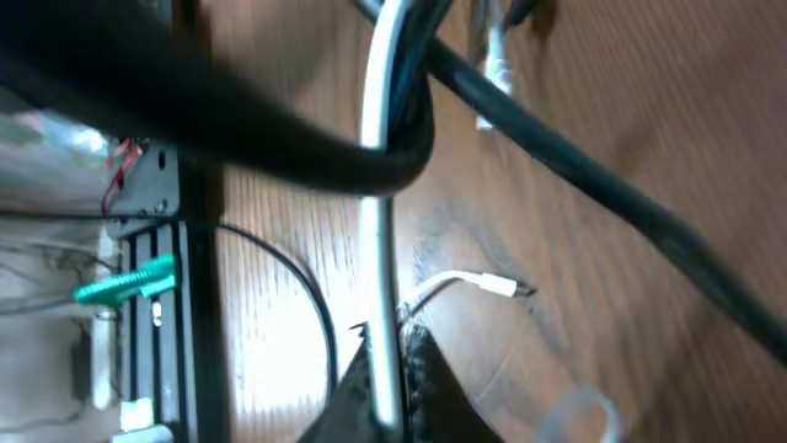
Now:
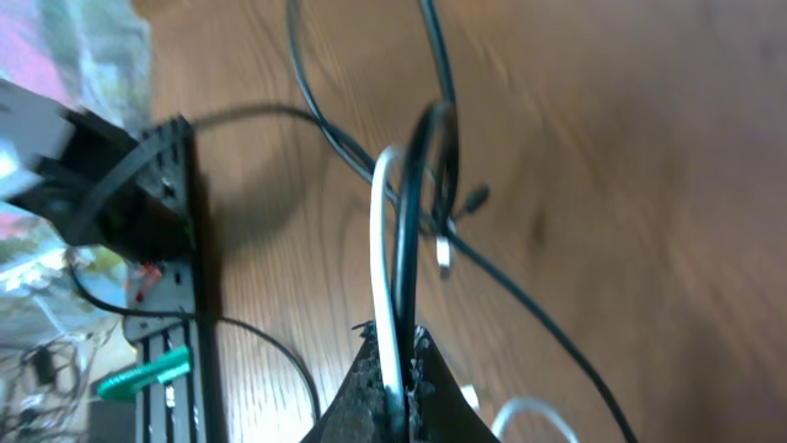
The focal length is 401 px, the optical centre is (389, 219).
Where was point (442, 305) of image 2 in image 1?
[532, 234]
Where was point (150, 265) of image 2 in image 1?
[130, 141]
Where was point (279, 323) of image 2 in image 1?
[292, 235]
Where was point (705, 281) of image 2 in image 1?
out of view
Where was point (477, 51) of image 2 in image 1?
out of view
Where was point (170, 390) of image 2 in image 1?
[157, 306]
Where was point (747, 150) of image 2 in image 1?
out of view
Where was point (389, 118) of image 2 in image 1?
out of view
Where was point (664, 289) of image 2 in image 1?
out of view
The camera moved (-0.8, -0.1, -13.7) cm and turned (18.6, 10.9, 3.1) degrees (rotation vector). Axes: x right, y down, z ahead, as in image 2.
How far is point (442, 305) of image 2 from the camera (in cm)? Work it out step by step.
Same point in image 1: (532, 234)
Lens distortion: small
With the camera's turn undone = (532, 234) rotated by (-18.6, -10.9, -3.1) degrees = (460, 361)
Disparity in y = 361 - 305 = 56 px
Pixels from centre = 361 - 219 = 142 px
Depth = (focal length * move down - pixels from centre * move ahead) / disparity = (401 * (-0.1) - 142 * (-13.7)) / 56 = (-40.1 - (-1945.4)) / 56 = 1905.3 / 56 = 34.0 cm
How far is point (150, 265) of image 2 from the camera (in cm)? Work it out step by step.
Same point in image 1: (130, 141)
Lens distortion: small
With the camera's turn undone = (130, 141) rotated by (-18.6, -10.9, -3.1) degrees = (6, 290)
Disparity in x = 6 - 150 = -144 px
Pixels from centre = 6 - 389 = -383 px
Depth = (focal length * move right - pixels from centre * move ahead) / disparity = (401 * (-0.8) - (-383) * (-13.7)) / (-144) = (-320.8 - 5247.1) / (-144) = -5567.9 / (-144) = 38.7 cm
